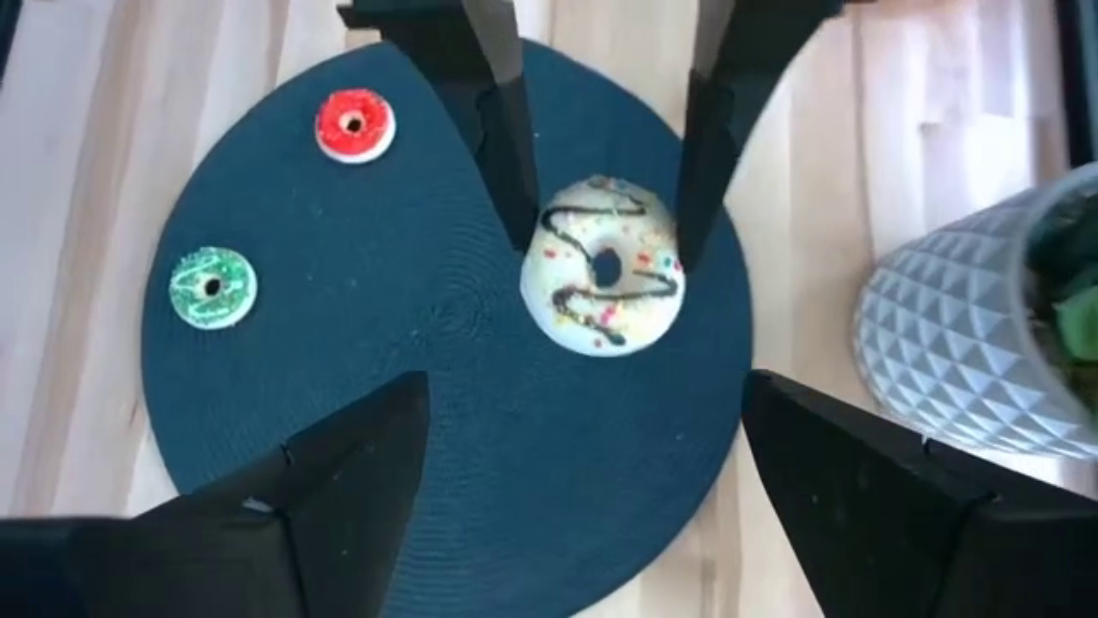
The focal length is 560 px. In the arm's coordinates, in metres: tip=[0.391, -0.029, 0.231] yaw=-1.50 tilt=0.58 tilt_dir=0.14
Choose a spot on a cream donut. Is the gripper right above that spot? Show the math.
Cream donut: pixel (604, 215)
Where the gripper would land: (579, 419)
Error right in the image ~ 0.004 m
Error up in the image ~ 0.053 m
Image right, in the arm's axes = (cos(yaw), sin(yaw)) = (cos(-1.50), sin(-1.50)) = (0.071, -0.997)
Image up, in the arm's axes = (-sin(yaw), cos(yaw)) = (0.997, 0.071)
Move = error right * image right + error up * image up = 0.004 * (0.071, -0.997) + 0.053 * (0.997, 0.071) = (0.053, 0.000) m
Target = tip + move = (0.391, -0.029) + (0.053, 0.000) = (0.444, -0.029) m
Length of the move = sqrt(0.053**2 + 0.000**2) = 0.053 m
Lined up (within 0.02 m)? 0.053 >= 0.02, so no
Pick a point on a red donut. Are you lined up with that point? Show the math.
Red donut: pixel (355, 122)
Where the gripper would land: (579, 419)
Error right in the image ~ -0.147 m
Error up in the image ~ 0.190 m
Image right, in the arm's axes = (cos(yaw), sin(yaw)) = (cos(-1.50), sin(-1.50)) = (0.071, -0.997)
Image up, in the arm's axes = (-sin(yaw), cos(yaw)) = (0.997, 0.071)
Move = error right * image right + error up * image up = -0.147 * (0.071, -0.997) + 0.190 * (0.997, 0.071) = (0.179, 0.160) m
Target = tip + move = (0.391, -0.029) + (0.179, 0.160) = (0.570, 0.131) m
Length of the move = sqrt(0.179**2 + 0.160**2) = 0.240 m
Lined up (within 0.02 m)? 0.240 >= 0.02, so no
